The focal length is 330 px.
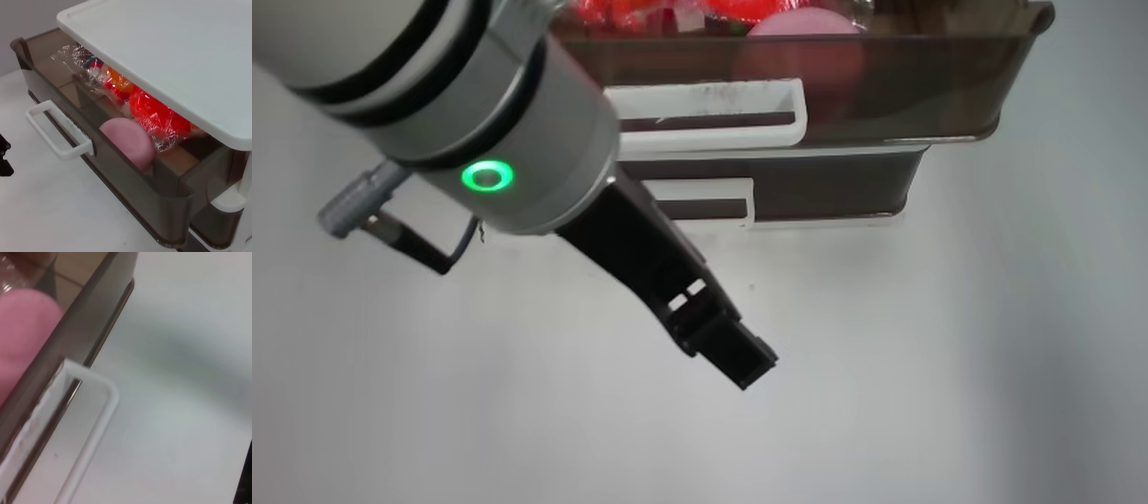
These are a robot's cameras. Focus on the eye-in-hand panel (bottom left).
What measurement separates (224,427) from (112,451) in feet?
0.47

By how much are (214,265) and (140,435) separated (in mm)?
269

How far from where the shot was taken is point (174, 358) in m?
0.42

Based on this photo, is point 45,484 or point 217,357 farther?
point 217,357

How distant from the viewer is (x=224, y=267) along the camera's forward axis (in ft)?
1.57

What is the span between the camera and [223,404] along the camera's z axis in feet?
1.36

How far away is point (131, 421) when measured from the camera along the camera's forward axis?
39.5 centimetres

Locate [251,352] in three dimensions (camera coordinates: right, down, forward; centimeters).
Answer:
(16.5, -3.4, 43.6)

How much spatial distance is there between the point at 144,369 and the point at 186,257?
188mm

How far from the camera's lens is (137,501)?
370 mm

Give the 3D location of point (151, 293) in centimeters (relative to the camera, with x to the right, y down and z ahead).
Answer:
(3.5, -11.6, 45.4)

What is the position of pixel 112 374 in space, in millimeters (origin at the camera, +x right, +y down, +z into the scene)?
(-16, -4, 409)

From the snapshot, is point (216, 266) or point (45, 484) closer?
point (45, 484)

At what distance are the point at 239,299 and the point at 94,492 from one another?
315 millimetres

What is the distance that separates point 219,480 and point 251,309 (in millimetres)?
233

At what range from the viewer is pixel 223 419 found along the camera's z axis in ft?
1.34

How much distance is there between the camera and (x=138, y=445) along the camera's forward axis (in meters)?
0.39

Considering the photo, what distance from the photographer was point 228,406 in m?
0.41

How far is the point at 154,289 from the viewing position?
45.6cm

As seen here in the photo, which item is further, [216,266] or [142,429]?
[216,266]

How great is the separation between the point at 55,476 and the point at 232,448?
8.31 inches
